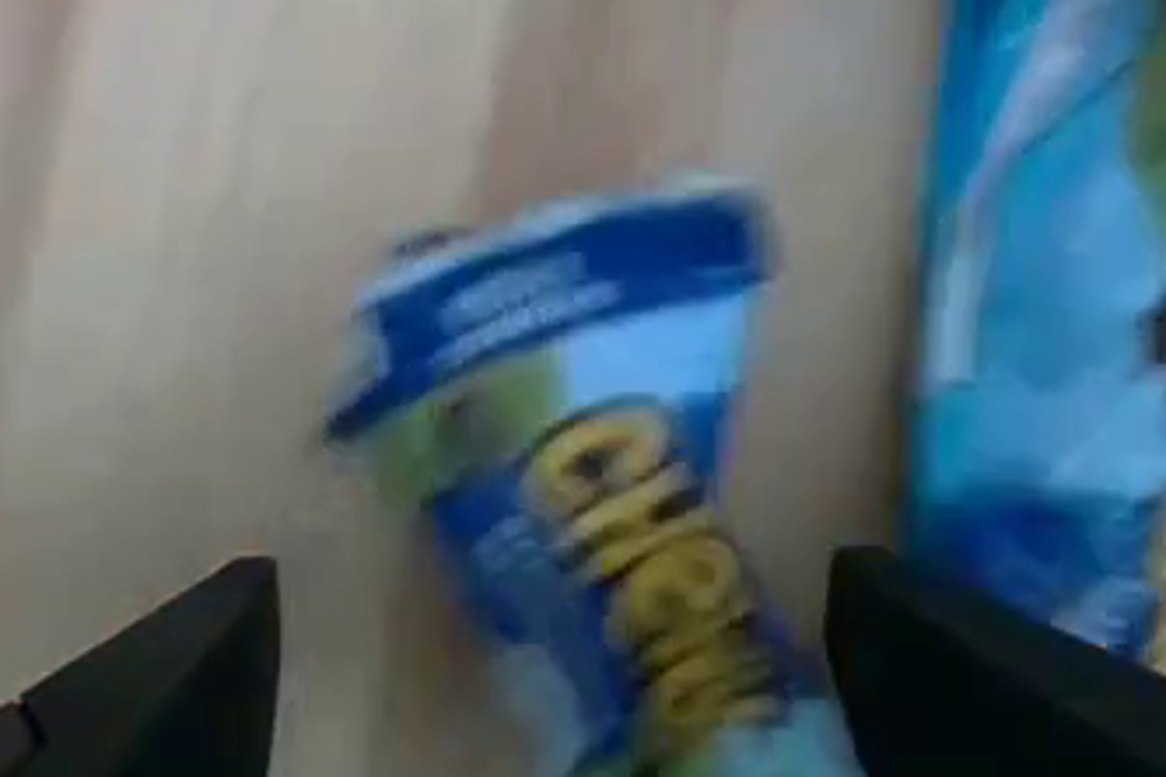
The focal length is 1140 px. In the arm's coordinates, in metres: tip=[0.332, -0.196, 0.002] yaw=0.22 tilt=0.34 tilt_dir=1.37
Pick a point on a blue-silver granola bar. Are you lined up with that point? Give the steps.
Blue-silver granola bar: pixel (593, 572)
Where the gripper would land: (548, 587)
Offset right in the picture ≈ 0.001 m
Offset up in the picture ≈ 0.004 m
Picture right, in the arm's axes = (cos(yaw), sin(yaw)) = (cos(0.22), sin(0.22)) = (0.976, 0.218)
Picture up, in the arm's axes = (-sin(yaw), cos(yaw)) = (-0.218, 0.976)
Move = offset right · picture right + offset up · picture up = 0.001 · (0.976, 0.218) + 0.004 · (-0.218, 0.976) = (0.000, 0.004) m
New position = tip + move = (0.332, -0.196) + (0.000, 0.004) = (0.332, -0.192) m
Distance to move = √(0.000² + 0.004²) = 0.004 m
Lined up (within 0.02 m)? 0.004 < 0.02, so yes
